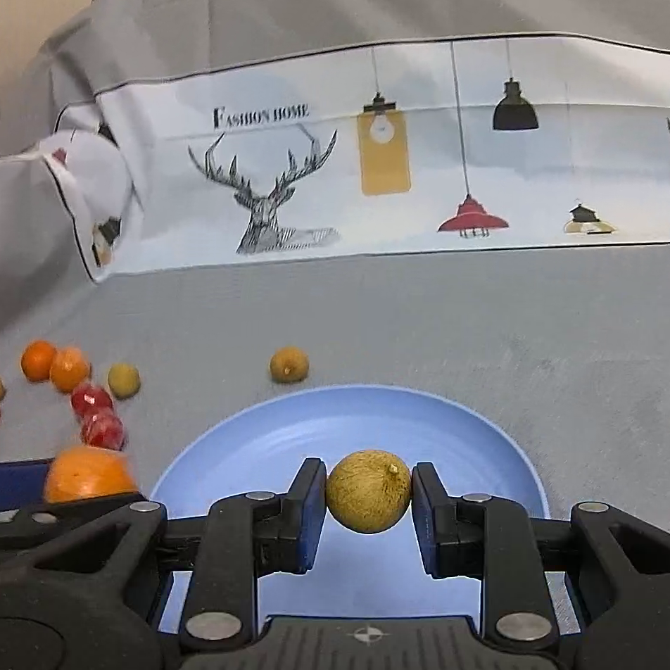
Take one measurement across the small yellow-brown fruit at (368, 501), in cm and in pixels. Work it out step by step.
Real span: about 2.3 cm
Edges: (368, 449), (368, 534)
Span in pixels = 534 - 449 = 85 px
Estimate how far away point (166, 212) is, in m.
0.655
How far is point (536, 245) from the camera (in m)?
0.544
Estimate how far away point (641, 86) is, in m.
0.538
